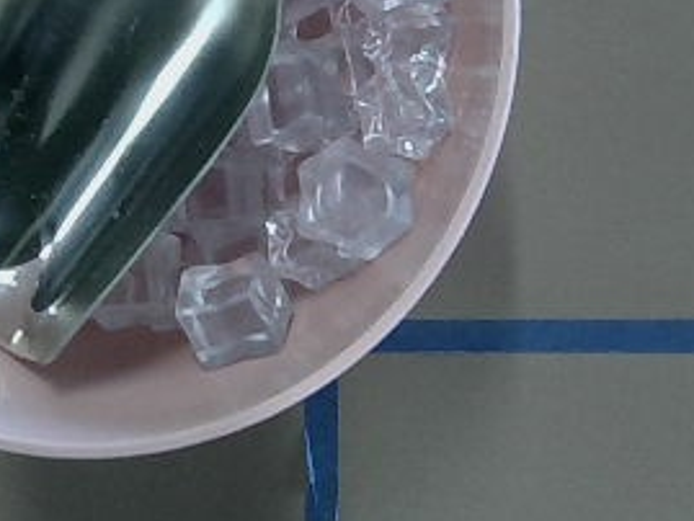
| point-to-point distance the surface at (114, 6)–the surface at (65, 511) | 172mm |
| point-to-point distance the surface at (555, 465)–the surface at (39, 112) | 184mm |
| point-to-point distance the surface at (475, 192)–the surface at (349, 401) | 119mm |
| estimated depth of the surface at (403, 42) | 311mm |
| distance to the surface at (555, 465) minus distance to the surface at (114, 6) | 86mm |
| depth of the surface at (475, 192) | 267mm |
